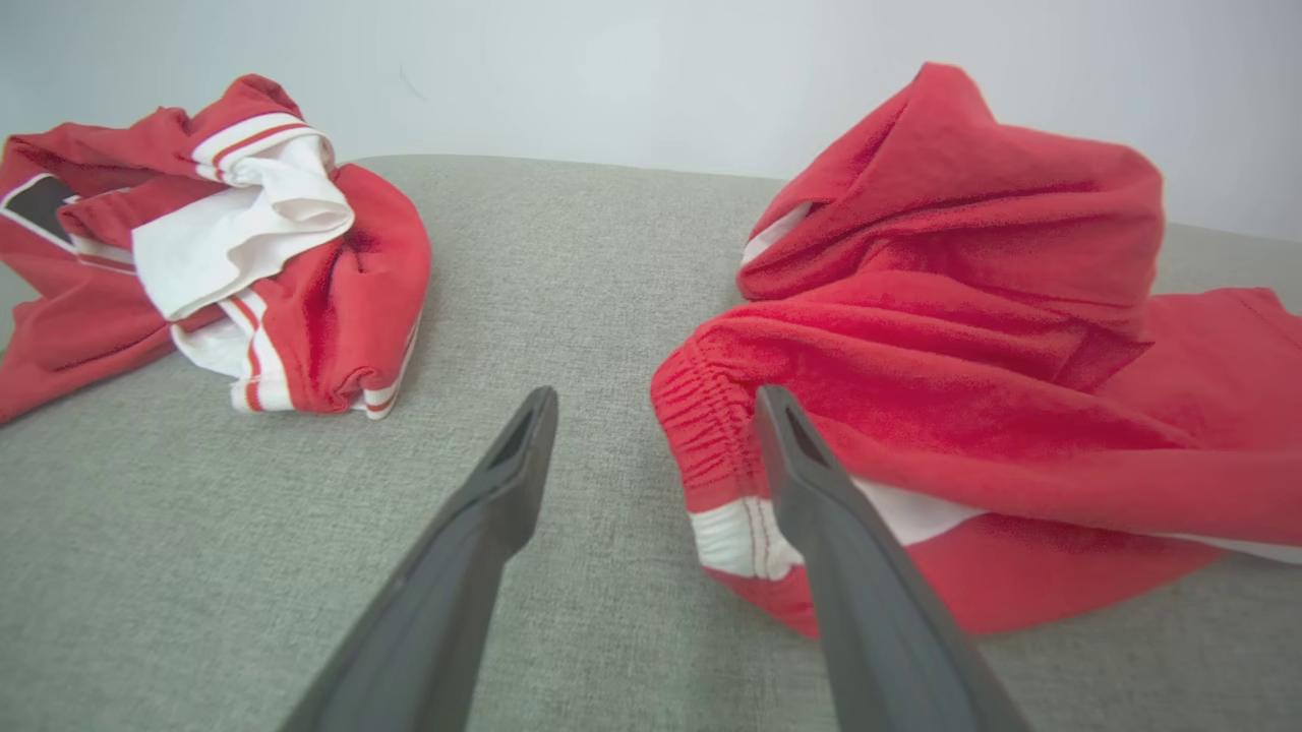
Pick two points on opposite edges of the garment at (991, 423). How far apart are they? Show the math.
True size ≈ 16.7 cm
Endpoints: (910, 83), (1039, 622)
Apparent size = √((1039 - 910)² + (622 - 83)²) = 554 px
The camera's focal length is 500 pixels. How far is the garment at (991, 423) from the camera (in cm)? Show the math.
Depth = focal length · true size / apparent size = 500 · 16.7 / 554 = 15.1 cm
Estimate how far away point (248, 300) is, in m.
0.212
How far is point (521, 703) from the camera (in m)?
0.129
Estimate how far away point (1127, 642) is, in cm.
13.9
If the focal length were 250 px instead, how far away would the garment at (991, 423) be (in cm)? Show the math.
Depth = focal length · true size / apparent size = 250 · 16.7 / 554 = 7.5 cm
